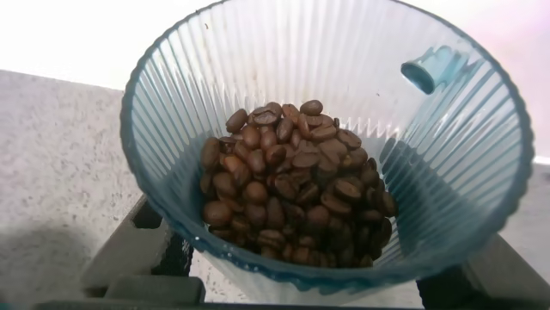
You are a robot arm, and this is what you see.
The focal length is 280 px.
From the camera, how far is the point at (516, 128)? No need to be exact. Use a full sentence. The picture puts the point at (516, 128) at a depth of 3 in.
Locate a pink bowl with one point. The camera can't see the pink bowl from here.
Would the cup at (284, 59) be more than 2.6 in from the camera in this shot? (Y/N) Y
